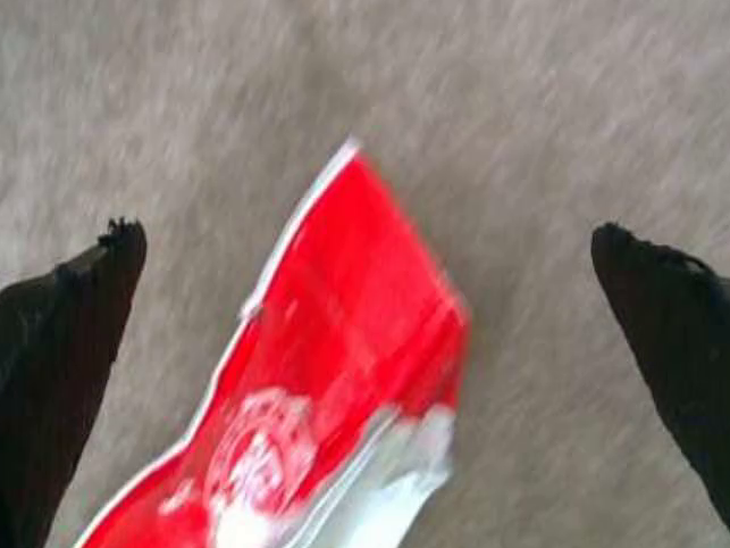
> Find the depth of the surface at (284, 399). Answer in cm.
18.0 centimetres, roughly.
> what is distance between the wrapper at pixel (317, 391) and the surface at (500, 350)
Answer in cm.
My estimate is 7.2 centimetres.
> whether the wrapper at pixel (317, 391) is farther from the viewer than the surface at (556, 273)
no
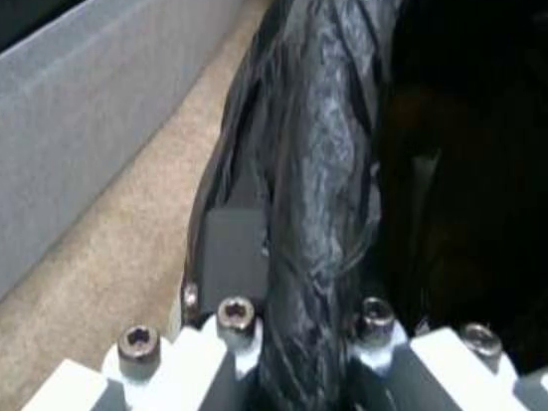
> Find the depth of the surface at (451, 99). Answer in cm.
22.1 centimetres, roughly.
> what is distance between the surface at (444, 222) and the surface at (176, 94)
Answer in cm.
My estimate is 55.8 centimetres.
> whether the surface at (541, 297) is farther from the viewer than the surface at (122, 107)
no
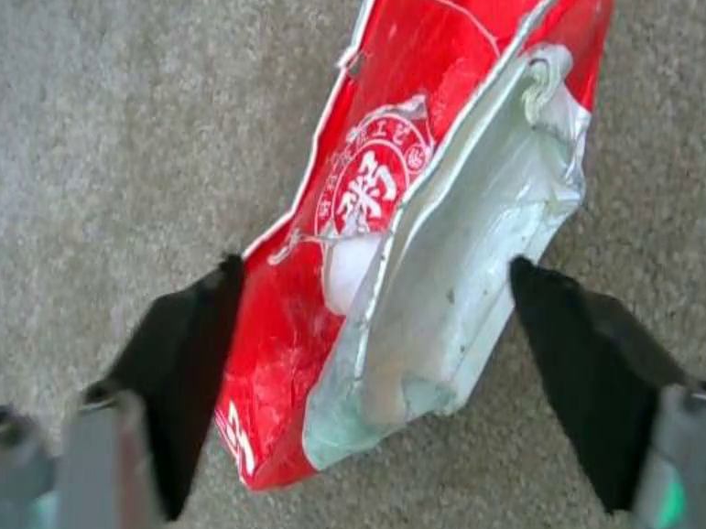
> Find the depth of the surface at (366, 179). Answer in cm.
13.1 centimetres, roughly.
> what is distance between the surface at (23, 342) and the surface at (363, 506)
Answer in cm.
My estimate is 18.5 centimetres.
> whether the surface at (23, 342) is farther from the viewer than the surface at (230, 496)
yes
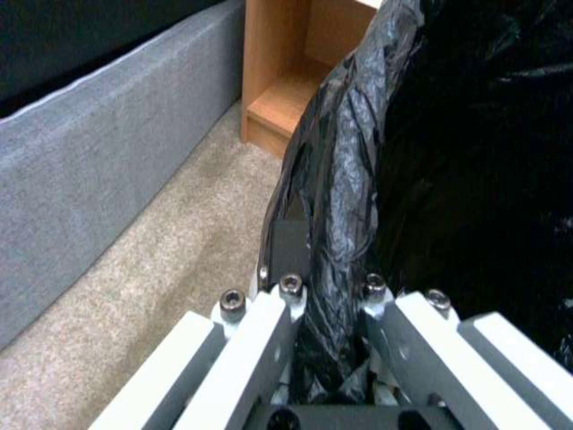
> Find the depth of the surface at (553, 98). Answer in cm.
17.6 centimetres, roughly.
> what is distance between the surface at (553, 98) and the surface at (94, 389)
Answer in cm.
My estimate is 48.2 centimetres.
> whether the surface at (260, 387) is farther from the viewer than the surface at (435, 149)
no
